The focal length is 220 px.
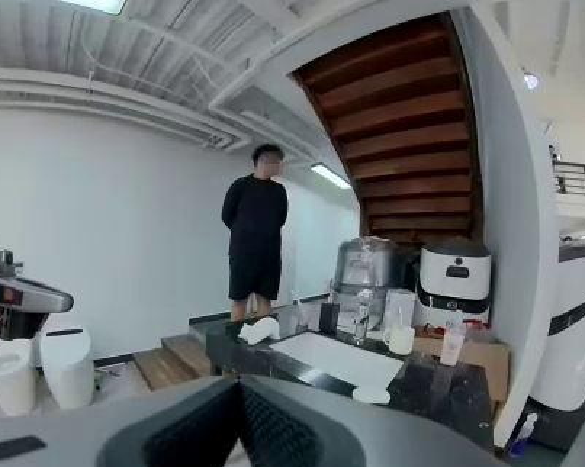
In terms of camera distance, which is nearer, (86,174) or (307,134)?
(86,174)

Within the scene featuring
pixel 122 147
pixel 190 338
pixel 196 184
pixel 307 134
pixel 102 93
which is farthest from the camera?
pixel 307 134

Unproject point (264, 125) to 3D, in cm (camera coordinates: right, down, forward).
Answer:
(-28.0, -126.1, 247.9)

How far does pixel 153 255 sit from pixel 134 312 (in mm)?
638

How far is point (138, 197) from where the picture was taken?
1916 mm

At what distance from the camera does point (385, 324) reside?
1.430 metres

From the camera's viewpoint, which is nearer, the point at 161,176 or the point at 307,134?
the point at 161,176

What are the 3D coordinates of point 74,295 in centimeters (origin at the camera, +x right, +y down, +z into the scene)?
(-193.8, 49.2, 131.6)

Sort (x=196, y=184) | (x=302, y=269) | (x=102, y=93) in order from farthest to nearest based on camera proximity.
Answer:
(x=302, y=269) > (x=196, y=184) > (x=102, y=93)

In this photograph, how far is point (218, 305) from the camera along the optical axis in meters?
2.620

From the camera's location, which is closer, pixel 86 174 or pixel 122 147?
pixel 86 174

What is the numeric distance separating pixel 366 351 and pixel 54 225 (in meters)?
2.469

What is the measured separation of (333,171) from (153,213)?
2766mm

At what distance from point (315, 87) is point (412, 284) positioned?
2.230 m

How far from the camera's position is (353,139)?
226.8cm

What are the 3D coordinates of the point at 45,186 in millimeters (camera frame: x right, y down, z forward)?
(-2094, -539, 1194)

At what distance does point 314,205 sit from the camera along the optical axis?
14.667ft

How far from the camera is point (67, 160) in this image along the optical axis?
1.359m

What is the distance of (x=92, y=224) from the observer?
1.526 metres

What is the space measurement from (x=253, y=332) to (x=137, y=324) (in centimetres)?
184.3

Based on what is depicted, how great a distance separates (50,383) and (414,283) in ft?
11.457

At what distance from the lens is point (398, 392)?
0.489m

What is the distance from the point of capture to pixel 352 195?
5951 mm
